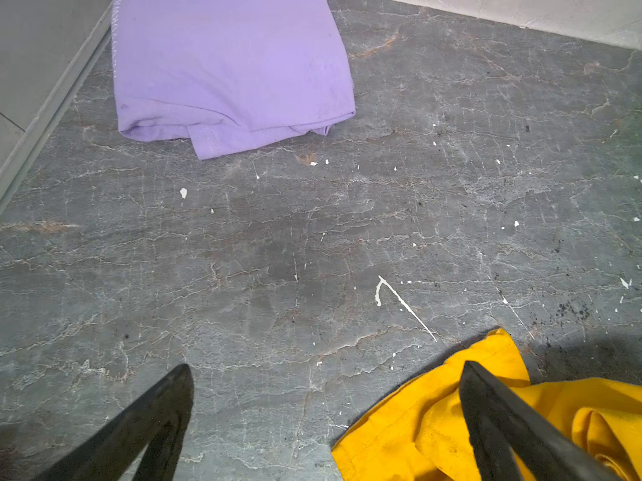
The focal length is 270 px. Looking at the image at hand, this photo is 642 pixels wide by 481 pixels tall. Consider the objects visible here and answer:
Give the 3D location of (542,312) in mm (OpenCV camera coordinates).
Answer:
(202, 61, 243)

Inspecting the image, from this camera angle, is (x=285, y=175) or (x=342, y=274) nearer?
(x=342, y=274)

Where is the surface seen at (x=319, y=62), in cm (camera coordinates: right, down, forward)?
(-0.1, -16.5, 26.0)

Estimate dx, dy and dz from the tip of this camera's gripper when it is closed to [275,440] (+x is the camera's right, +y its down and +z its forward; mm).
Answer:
(-35, 91, 108)

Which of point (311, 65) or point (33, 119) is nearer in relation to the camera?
point (311, 65)

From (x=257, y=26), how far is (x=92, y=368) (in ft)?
1.058

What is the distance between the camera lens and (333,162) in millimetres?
278

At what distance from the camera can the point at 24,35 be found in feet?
0.991

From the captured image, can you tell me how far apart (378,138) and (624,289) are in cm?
27.5

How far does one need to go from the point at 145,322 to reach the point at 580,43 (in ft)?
2.006

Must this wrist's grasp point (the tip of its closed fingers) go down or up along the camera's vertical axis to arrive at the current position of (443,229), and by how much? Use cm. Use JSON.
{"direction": "up", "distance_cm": 5.8}

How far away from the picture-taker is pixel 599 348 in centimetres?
23.6

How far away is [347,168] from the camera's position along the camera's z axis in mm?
277

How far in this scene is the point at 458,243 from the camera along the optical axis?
0.848 ft

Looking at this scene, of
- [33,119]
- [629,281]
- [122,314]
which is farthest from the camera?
[33,119]

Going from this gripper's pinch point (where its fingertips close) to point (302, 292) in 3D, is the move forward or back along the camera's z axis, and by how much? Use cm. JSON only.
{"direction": "forward", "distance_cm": 14.1}

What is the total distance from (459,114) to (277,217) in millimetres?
241

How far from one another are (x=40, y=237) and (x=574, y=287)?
488 millimetres

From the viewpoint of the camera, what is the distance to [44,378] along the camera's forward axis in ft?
0.691

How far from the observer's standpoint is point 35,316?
0.732 ft

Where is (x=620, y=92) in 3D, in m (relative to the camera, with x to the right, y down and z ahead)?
(0.388, -0.180, 0.332)

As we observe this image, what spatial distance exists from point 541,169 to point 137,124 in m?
0.415

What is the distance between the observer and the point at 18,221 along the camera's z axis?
246mm

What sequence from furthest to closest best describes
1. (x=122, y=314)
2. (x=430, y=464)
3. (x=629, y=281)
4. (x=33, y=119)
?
(x=33, y=119)
(x=629, y=281)
(x=122, y=314)
(x=430, y=464)

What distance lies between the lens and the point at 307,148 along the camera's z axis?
0.282m

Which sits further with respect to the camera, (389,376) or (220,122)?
(220,122)

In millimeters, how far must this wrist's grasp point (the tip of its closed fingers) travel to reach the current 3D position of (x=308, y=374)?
134
